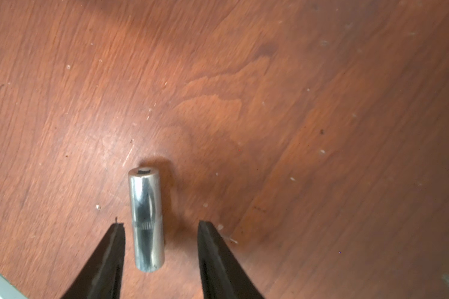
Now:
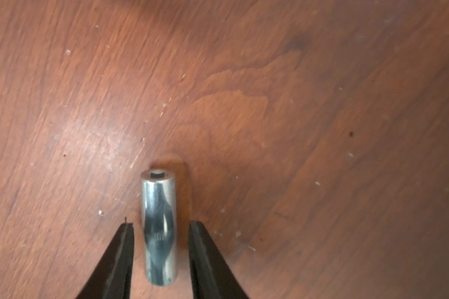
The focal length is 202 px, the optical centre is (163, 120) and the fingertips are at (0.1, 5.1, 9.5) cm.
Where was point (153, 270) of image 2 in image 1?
[141, 257]
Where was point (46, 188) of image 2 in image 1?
[52, 185]
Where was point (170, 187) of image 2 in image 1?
[154, 182]
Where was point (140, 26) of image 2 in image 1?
[127, 42]
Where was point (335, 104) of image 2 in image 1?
[304, 105]
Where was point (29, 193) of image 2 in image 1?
[38, 189]
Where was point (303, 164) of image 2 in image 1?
[278, 161]
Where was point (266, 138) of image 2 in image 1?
[242, 137]
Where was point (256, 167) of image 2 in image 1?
[234, 164]
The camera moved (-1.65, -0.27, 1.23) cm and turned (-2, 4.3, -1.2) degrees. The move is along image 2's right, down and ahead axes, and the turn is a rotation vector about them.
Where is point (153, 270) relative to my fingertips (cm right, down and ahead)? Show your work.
Match in image 1: (141, 257)
Lens distortion: small
Without the rotation = (141, 257) rotated by (2, -4.3, 1.2) degrees = (123, 248)
Parallax in x = 123 - 153 = -30 px
Pixels from centre = 123 - 163 = -40 px
Depth = (focal length * move right - pixels from centre * move ahead) / parallax = (202 * (-1.65) - (-40) * 1.23) / (-30) = (-333.3 - (-49.2)) / (-30) = -284.1 / (-30) = 9.5 cm
Right of the camera: about -0.4 cm
Down from the camera: about 6.6 cm
Offset = (right, down, depth) - fingertips = (-0.4, 6.6, 9.5) - (0.1, 5.1, 9.5) = (-0.5, 1.5, 0.0) cm
Between the fingers? maybe
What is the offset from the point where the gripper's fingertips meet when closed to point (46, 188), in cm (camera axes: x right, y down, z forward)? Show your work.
Match in image 1: (52, 185)
Lens distortion: small
Without the rotation = (52, 185) rotated by (2, -4.3, 1.2) degrees = (31, 178)
Parallax in x = 31 - 46 = -15 px
Pixels from centre = 31 - 163 = -132 px
Depth = (focal length * move right - pixels from centre * move ahead) / parallax = (202 * (-1.65) - (-132) * 1.23) / (-15) = (-333.3 - (-162.36)) / (-15) = -170.94 / (-15) = 11.4 cm
Right of the camera: about -6.6 cm
Down from the camera: about 3.6 cm
Offset = (right, down, depth) - fingertips = (-6.6, 3.6, 11.4) - (0.1, 5.1, 9.5) = (-6.7, -1.5, 1.9) cm
Between the fingers? no
